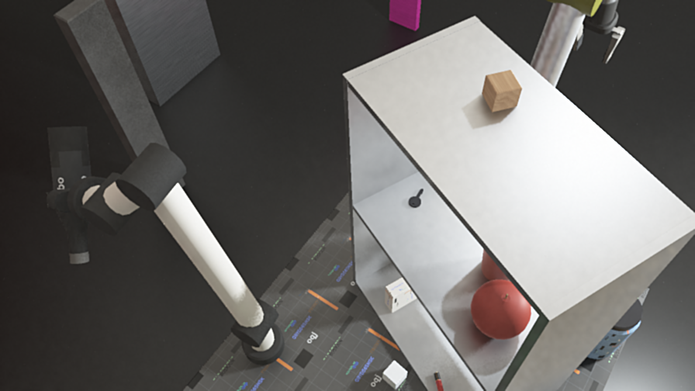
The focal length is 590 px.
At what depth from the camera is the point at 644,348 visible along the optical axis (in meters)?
1.936

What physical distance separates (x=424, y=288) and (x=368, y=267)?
314 millimetres

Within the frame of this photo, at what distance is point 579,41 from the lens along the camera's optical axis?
1.332 metres

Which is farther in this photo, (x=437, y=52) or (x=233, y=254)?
(x=233, y=254)

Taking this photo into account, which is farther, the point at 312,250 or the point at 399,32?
the point at 399,32

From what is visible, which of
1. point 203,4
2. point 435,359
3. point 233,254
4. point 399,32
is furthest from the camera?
point 399,32

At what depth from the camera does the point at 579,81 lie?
2628 millimetres

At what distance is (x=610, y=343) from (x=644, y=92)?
6.120ft

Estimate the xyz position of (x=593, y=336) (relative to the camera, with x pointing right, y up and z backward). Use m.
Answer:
(0.340, -0.195, -0.819)

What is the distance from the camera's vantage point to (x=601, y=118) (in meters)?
2.501

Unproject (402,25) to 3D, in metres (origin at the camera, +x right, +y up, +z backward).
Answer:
(0.269, 0.822, -2.873)

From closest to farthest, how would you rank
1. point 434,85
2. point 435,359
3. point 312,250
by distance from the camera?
point 434,85, point 435,359, point 312,250

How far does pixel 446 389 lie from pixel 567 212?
1.909ft

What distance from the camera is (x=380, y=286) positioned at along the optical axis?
1222mm

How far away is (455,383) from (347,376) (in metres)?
0.204

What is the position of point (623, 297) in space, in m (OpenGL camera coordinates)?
(0.327, -0.121, -0.702)

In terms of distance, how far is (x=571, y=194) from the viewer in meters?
0.644

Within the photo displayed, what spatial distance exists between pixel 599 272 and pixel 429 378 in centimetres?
59.4

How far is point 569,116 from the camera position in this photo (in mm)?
707

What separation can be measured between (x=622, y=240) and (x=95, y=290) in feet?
6.361

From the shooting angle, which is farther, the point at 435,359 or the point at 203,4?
the point at 203,4

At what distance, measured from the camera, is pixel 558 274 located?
591 millimetres

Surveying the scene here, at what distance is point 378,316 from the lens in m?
1.190
